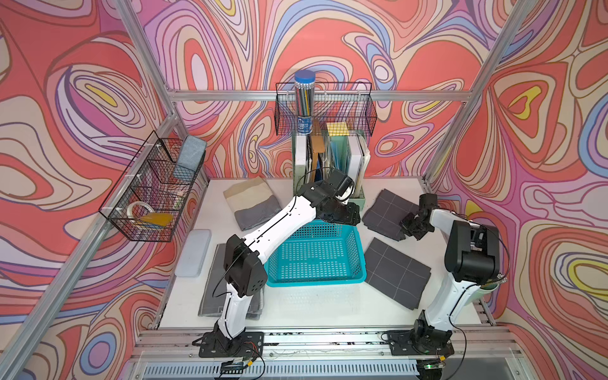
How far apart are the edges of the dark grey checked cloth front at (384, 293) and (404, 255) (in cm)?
17.9
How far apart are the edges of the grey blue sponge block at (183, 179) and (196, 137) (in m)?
0.15
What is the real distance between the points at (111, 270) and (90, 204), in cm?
20.9
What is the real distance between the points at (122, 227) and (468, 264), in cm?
89.4
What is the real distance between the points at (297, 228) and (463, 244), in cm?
38.9
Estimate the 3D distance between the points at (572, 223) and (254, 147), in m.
1.11
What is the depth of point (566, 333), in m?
0.60
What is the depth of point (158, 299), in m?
0.87
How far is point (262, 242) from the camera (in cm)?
50.7
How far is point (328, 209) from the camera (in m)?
0.60
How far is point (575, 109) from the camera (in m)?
0.57
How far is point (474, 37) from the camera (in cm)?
78.1
